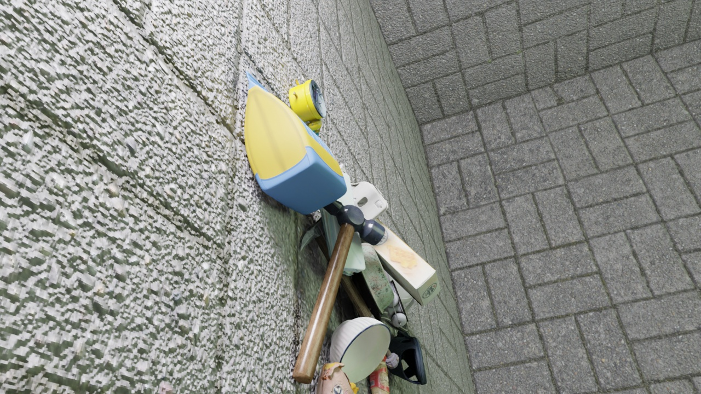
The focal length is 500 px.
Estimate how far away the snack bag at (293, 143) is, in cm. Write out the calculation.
Edge pixels: (247, 91), (346, 190)
Physical size parallel to the image plane: about 22.9 cm
Size in pixels = sqrt((346 - 247)^2 + (190 - 91)^2) = 140 px
Distance = focal length * physical size / size in pixels = 500 * 22.9 / 140 = 81.8 cm
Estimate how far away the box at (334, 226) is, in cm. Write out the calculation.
Edge pixels: (343, 175), (362, 271)
Physical size parallel to the image plane: about 18.0 cm
Size in pixels = sqrt((362 - 343)^2 + (271 - 175)^2) = 98 px
Distance = focal length * physical size / size in pixels = 500 * 18.0 / 98 = 91.8 cm
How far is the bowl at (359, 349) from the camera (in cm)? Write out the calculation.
Edge pixels: (358, 317), (358, 382)
Physical size parallel to the image plane: about 11.3 cm
Size in pixels = 382 - 317 = 65 px
Distance = focal length * physical size / size in pixels = 500 * 11.3 / 65 = 86.9 cm
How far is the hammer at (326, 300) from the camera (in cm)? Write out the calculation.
Edge pixels: (345, 204), (310, 382)
Physical size parallel to the image plane: about 29.0 cm
Size in pixels = sqrt((345 - 310)^2 + (382 - 204)^2) = 181 px
Distance = focal length * physical size / size in pixels = 500 * 29.0 / 181 = 80.1 cm
